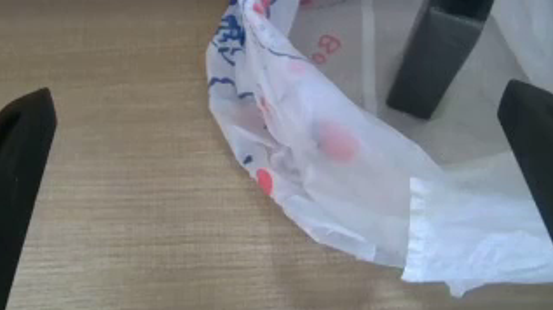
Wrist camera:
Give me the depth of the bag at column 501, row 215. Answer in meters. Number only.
0.279
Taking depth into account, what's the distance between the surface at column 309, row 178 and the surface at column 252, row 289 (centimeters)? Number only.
6.9
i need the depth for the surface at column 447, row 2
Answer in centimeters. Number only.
32.0
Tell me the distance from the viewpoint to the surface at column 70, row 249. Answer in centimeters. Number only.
31.8
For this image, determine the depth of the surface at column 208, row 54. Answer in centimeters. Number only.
37.7
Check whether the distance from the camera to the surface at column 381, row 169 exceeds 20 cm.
yes
